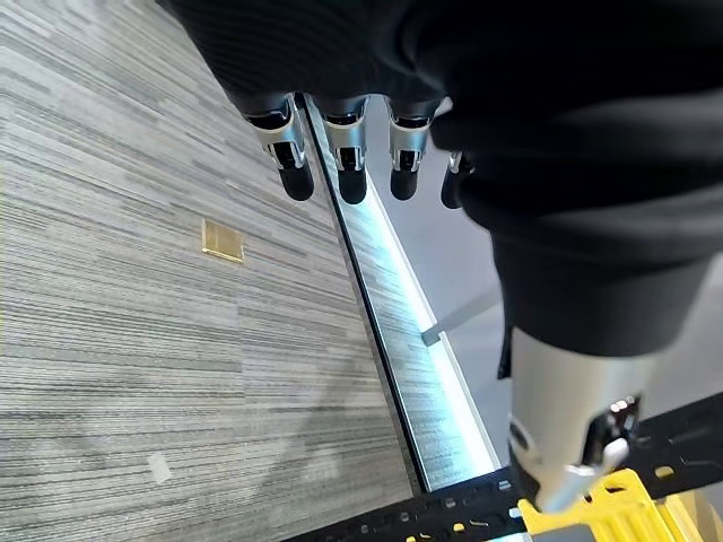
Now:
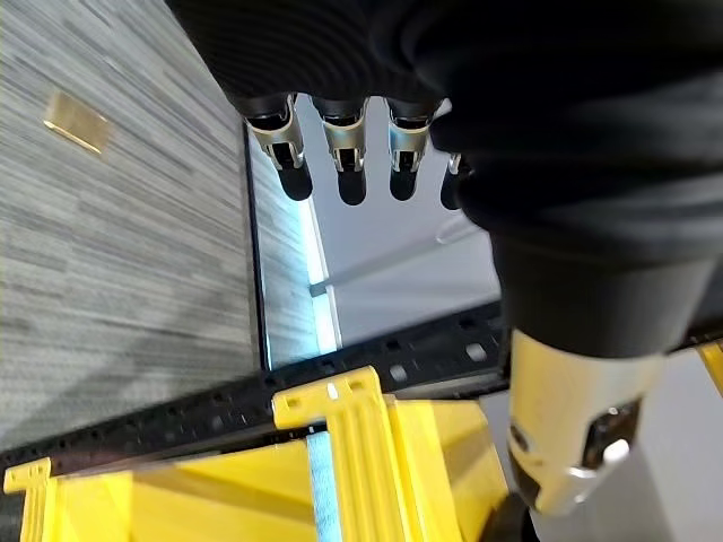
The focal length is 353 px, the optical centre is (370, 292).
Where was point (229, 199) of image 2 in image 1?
[338, 270]
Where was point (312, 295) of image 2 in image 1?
[426, 344]
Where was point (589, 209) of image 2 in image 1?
on the gripper
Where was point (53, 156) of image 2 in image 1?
[212, 275]
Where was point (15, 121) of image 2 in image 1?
[181, 254]
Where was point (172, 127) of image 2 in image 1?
[284, 222]
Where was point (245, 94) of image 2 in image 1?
on the gripper
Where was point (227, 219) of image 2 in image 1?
[340, 289]
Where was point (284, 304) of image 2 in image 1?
[405, 359]
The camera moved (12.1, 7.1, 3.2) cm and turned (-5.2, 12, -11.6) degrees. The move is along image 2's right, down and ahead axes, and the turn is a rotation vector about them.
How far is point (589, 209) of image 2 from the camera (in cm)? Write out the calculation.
Same point in image 1: it moves with the camera, so can't triangulate
Depth by eye ≈ 4.8 cm
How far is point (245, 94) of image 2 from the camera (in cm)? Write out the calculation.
Same point in image 1: it moves with the camera, so can't triangulate
Depth by eye ≈ 9.1 cm
